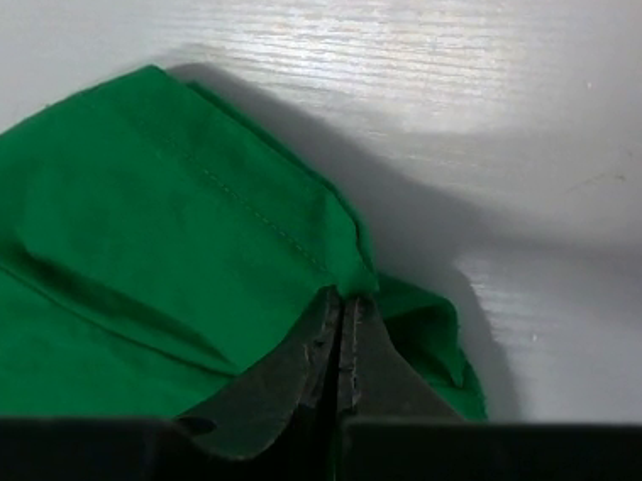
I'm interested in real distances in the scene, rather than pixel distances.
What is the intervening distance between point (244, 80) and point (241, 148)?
1.9 cm

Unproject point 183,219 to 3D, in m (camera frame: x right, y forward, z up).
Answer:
(-0.041, 0.204, 0.007)

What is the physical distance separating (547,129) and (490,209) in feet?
0.08

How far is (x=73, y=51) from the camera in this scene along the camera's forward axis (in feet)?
0.70

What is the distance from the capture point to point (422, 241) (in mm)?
178

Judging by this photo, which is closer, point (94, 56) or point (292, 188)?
point (292, 188)

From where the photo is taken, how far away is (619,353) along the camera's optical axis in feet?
0.53

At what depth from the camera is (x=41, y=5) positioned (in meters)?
0.22

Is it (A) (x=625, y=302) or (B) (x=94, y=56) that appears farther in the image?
(B) (x=94, y=56)

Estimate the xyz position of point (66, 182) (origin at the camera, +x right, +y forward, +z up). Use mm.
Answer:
(-82, 222, 19)

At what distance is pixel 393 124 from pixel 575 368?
0.08m

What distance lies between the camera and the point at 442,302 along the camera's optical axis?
173 millimetres

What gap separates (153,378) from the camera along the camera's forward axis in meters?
0.23

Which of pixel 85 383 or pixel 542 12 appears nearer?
pixel 542 12

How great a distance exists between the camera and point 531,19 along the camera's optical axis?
0.15 meters

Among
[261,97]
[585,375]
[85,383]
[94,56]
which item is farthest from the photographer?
[85,383]

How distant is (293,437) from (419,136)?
0.371 feet

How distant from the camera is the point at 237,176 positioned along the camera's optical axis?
19.3cm

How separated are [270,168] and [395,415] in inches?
4.61

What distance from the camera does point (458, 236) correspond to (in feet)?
0.57

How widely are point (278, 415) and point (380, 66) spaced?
11.3 cm

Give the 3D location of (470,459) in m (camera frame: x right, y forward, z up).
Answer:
(0.007, 0.032, -0.011)

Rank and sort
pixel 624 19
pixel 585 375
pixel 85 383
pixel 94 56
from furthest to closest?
pixel 85 383, pixel 94 56, pixel 585 375, pixel 624 19
